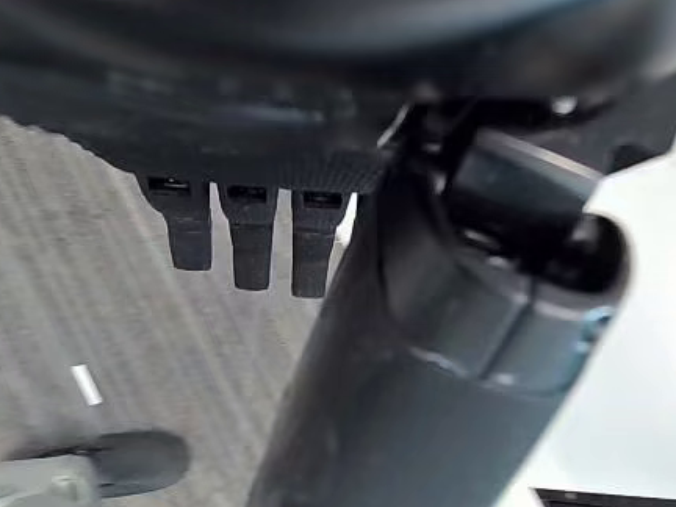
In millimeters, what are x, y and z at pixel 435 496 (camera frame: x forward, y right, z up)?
(62, 13, -33)

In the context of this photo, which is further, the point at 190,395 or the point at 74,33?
the point at 190,395

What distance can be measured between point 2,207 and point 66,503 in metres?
0.53

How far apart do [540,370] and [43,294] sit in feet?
2.07

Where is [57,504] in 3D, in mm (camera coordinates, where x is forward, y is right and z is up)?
(157, -99, -88)

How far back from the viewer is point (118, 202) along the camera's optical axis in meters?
0.63

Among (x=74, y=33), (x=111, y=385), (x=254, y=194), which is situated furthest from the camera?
(x=111, y=385)

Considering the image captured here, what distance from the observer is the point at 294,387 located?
75 millimetres

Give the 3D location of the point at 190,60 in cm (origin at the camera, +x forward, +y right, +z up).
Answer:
(4.9, -1.5, 1.9)

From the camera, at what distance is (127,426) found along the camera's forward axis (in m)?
0.55

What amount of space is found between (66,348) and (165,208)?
1.738 ft

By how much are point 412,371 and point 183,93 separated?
0.131 ft

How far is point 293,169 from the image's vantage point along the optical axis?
7.1 centimetres

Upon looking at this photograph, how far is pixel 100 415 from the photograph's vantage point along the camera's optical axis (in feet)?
1.76

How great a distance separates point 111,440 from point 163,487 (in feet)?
0.27

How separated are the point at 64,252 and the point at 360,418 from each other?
625 millimetres

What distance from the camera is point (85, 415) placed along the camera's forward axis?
20.90 inches

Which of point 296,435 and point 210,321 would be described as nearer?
point 296,435

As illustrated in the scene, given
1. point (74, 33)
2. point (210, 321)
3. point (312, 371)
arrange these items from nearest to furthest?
point (74, 33)
point (312, 371)
point (210, 321)

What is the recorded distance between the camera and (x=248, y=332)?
2.115ft

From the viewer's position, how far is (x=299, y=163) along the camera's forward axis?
0.221ft

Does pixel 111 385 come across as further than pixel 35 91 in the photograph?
Yes

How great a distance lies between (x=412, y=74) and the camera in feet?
0.16
